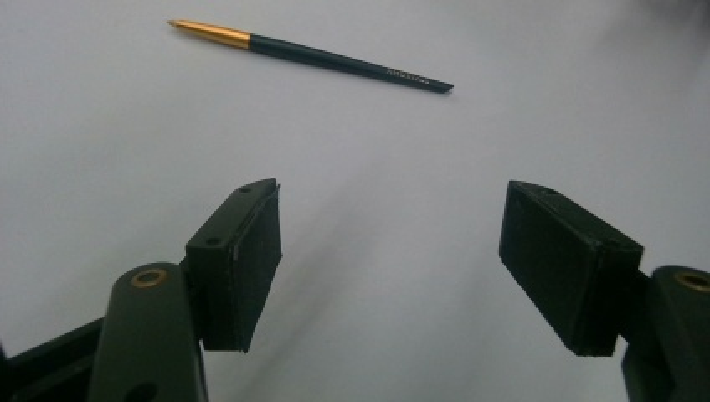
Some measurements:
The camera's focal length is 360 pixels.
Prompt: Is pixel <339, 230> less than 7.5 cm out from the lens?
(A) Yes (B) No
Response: B

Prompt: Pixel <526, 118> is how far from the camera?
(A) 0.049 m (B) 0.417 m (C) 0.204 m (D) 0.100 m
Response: C

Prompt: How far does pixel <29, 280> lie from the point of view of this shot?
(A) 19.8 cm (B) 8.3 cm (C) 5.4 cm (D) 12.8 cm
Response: D

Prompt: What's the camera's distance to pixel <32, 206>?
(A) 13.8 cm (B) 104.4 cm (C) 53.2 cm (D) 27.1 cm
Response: A

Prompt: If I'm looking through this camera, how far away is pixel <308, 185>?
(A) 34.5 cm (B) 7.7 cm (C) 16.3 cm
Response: C

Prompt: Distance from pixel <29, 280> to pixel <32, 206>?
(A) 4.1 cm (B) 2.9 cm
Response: B

